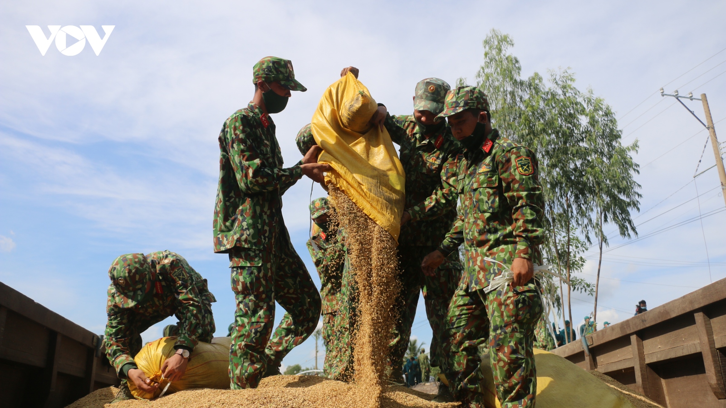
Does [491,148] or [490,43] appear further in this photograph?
[490,43]

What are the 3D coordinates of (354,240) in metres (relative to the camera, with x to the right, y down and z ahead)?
(-0.05, 0.22, 3.24)

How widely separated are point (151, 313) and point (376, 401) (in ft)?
7.82

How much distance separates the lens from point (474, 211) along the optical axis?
3.07m

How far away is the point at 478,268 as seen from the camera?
9.73ft

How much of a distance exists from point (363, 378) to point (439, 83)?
6.76 ft

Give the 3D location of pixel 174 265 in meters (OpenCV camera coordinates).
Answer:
(-1.49, 0.49, 4.21)

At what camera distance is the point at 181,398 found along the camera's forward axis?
118 inches

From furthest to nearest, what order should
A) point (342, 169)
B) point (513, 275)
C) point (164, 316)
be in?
point (164, 316), point (342, 169), point (513, 275)

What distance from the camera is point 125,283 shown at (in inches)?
158

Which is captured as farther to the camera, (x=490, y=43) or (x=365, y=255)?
(x=490, y=43)

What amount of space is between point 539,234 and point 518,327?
19.5 inches

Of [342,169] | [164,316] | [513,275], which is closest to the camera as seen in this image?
[513,275]

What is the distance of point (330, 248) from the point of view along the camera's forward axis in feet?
14.9

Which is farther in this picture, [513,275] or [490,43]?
[490,43]

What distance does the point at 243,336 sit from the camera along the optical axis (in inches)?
123

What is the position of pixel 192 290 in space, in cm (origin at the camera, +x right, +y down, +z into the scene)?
(-131, 67, 412)

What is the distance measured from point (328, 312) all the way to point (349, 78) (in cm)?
246

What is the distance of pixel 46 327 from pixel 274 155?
1897mm

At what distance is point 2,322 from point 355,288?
198cm

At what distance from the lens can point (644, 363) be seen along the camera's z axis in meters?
3.44

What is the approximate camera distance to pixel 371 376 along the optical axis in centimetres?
283

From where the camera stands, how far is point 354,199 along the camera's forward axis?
11.1 feet
